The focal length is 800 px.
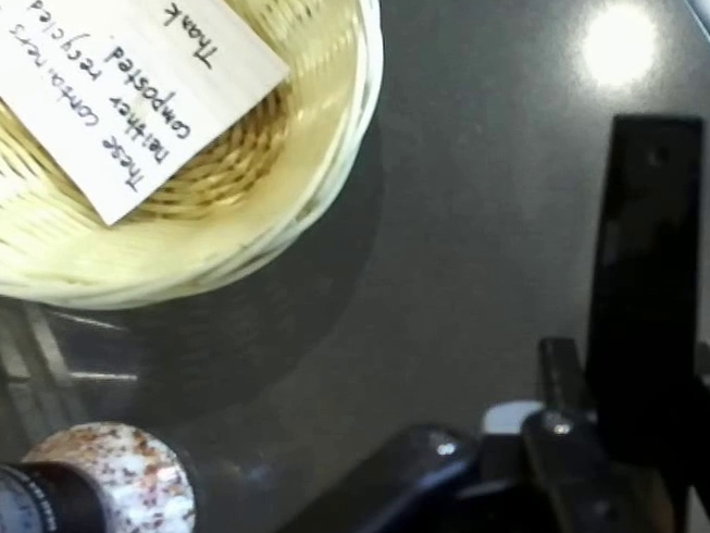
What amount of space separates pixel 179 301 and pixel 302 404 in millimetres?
55

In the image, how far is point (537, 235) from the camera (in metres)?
0.258

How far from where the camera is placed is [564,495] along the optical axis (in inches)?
3.83

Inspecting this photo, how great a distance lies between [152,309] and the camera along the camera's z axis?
283 millimetres

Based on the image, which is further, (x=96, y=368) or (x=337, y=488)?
(x=96, y=368)

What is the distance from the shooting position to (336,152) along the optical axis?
0.223 metres

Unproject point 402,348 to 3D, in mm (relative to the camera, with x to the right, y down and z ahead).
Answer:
(16, 27, 260)

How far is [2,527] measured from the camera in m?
0.189

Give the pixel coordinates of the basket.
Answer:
(215, 243)

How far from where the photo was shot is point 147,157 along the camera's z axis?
275 millimetres

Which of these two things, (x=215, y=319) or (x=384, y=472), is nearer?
(x=384, y=472)

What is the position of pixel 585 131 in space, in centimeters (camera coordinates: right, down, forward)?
(7.7, -4.6, 26.2)

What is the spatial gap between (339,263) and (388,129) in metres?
0.049

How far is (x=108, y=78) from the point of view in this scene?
0.288m

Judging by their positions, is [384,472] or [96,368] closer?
[384,472]

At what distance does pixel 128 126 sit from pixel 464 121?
110 mm

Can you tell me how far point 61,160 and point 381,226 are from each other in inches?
4.15

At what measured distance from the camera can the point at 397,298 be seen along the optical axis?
10.41 inches
